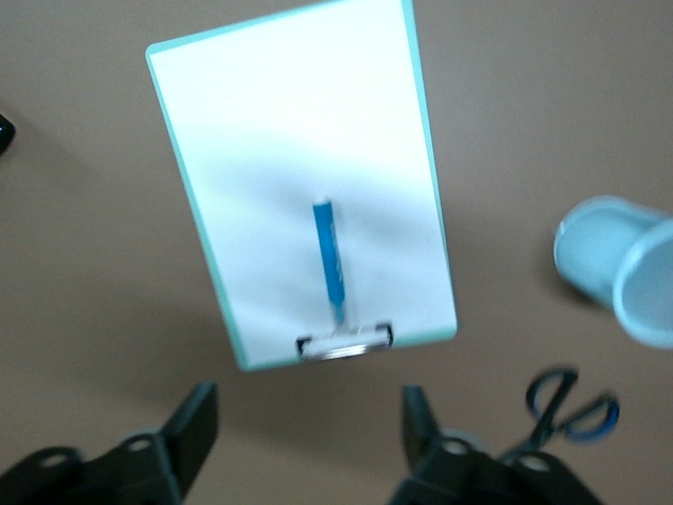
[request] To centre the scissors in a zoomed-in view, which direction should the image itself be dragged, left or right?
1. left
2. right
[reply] 1.
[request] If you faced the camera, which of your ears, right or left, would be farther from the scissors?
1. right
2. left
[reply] 1.
